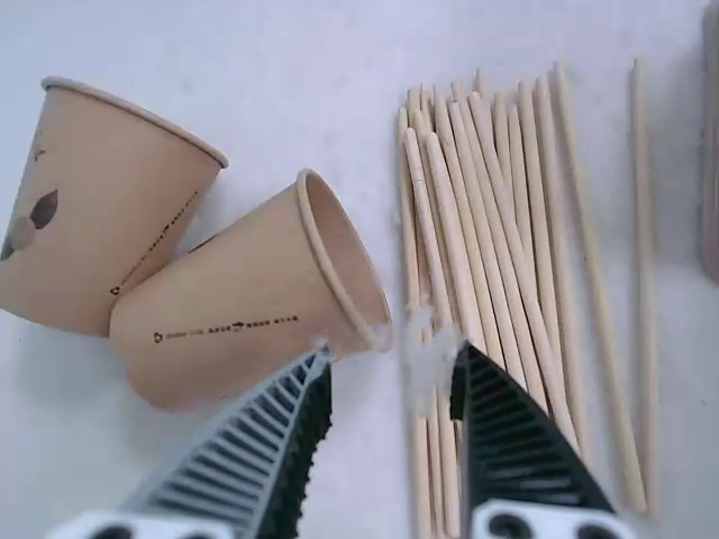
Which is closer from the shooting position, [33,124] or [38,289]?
[38,289]

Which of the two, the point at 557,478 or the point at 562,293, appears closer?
the point at 557,478

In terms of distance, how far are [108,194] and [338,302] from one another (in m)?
0.089

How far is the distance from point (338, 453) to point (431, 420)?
40 millimetres

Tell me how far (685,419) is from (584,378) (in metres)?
0.040

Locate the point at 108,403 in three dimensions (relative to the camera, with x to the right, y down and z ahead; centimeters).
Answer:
(-10.4, 6.0, 22.1)

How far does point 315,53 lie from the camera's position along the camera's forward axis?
235 mm

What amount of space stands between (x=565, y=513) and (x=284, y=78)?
8.25 inches

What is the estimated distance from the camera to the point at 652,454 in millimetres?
188

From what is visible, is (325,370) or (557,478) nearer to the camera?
(557,478)

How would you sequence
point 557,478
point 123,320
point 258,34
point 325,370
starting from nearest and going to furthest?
1. point 557,478
2. point 325,370
3. point 123,320
4. point 258,34

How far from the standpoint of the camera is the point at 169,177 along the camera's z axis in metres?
0.184

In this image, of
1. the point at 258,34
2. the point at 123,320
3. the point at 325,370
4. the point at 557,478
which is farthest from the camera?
the point at 258,34

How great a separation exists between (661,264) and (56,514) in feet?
0.885

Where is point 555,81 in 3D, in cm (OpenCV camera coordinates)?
(8.8, -7.9, 22.1)

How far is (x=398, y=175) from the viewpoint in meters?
0.222

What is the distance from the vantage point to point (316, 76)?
0.766 ft

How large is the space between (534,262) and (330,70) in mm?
124

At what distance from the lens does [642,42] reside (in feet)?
0.717

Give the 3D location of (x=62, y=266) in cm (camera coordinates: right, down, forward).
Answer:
(-9.8, 0.1, 17.4)

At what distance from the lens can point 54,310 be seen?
0.577 feet

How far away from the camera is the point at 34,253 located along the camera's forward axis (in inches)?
6.83

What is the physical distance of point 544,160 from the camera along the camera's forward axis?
8.43 inches
